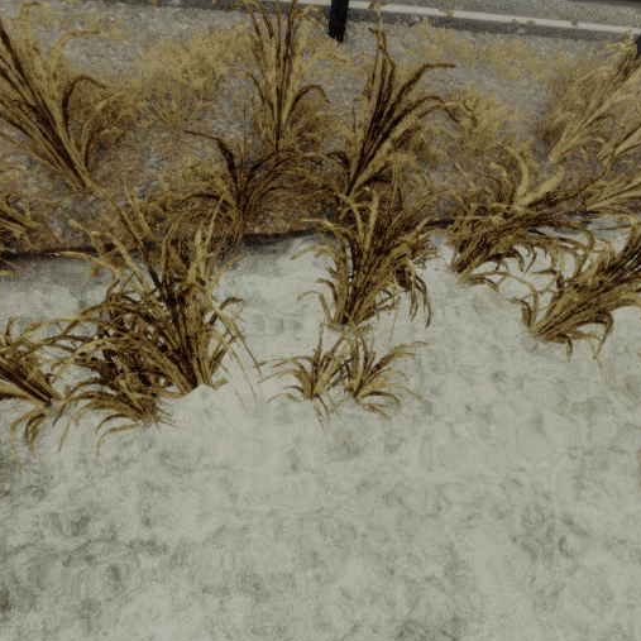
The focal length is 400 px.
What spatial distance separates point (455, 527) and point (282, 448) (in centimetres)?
144

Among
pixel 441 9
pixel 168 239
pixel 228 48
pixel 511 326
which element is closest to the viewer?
pixel 168 239

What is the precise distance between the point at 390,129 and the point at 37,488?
335 centimetres

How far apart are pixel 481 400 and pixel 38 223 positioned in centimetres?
400

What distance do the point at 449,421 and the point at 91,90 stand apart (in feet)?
12.9

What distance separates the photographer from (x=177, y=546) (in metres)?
2.82

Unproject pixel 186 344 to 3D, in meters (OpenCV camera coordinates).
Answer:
(-0.77, 0.13, 2.45)

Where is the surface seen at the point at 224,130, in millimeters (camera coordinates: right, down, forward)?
(-946, -1907, 4067)

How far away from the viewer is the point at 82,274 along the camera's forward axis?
3468mm

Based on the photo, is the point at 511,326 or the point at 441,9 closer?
the point at 511,326

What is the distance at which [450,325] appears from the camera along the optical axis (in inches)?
154

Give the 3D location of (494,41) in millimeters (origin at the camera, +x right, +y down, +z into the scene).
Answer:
(2650, -4233, 5729)

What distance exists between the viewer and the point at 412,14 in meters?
5.57

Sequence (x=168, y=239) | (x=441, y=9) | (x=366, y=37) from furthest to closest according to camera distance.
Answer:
(x=441, y=9), (x=366, y=37), (x=168, y=239)

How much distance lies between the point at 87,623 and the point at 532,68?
24.8ft

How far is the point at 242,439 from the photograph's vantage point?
3184 mm

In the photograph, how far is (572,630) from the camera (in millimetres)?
2813

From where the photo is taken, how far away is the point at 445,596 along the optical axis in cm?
284

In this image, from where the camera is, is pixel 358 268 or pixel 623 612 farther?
pixel 623 612

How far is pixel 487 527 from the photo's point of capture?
10.1 ft

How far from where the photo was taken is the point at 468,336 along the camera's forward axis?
3.87 meters

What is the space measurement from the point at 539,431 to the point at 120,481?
11.0ft

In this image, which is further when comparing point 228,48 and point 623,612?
point 228,48
